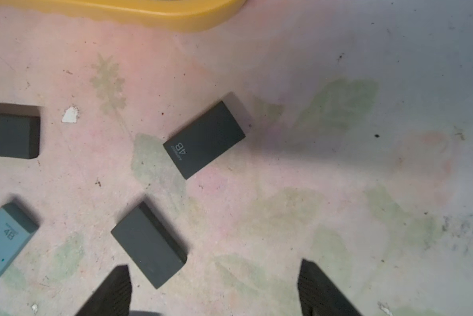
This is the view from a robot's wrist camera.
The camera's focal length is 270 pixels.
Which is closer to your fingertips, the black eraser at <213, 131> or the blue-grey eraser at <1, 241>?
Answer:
The black eraser.
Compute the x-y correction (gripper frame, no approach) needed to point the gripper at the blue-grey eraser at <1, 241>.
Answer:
13.1 cm left / 5.1 cm down.
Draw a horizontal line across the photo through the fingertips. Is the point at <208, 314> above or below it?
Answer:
Below.
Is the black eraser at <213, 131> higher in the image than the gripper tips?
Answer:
Yes.
